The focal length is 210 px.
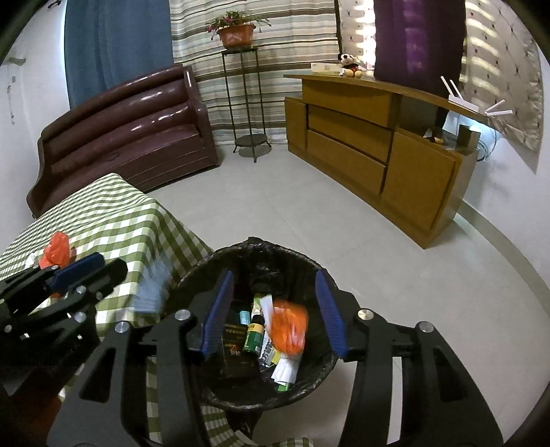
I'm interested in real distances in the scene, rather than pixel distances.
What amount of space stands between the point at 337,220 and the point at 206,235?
0.70 meters

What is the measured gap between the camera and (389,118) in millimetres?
746

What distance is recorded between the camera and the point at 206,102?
1.82 metres

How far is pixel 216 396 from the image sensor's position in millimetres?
150

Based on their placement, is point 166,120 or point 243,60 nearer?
point 243,60

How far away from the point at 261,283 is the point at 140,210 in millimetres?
216

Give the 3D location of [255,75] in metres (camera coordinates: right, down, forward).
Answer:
(-0.166, -1.257, 1.499)

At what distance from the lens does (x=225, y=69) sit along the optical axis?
1.37 metres

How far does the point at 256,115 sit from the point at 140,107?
1.15 metres

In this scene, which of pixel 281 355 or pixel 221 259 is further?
pixel 221 259

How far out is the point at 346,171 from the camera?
1206 millimetres

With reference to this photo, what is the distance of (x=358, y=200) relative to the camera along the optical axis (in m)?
1.19

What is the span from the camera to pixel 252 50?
122.2cm

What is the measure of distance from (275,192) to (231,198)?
0.28 meters

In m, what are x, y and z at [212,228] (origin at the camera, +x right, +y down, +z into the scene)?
(-0.345, 0.038, 1.131)

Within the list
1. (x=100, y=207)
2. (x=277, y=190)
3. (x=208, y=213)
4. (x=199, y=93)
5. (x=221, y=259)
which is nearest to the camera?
(x=221, y=259)

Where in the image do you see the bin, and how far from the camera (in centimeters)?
(261, 344), 27.1 centimeters

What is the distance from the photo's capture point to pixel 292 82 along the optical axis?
1535mm
